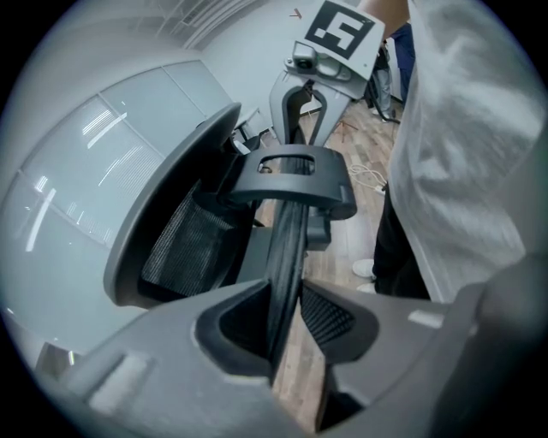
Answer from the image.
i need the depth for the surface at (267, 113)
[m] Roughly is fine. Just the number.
2.79
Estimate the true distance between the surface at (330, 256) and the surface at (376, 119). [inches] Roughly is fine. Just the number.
101
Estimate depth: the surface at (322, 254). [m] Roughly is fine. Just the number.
1.08
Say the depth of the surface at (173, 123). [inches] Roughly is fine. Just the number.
52
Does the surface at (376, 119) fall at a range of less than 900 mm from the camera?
no
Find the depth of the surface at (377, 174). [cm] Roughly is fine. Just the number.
116
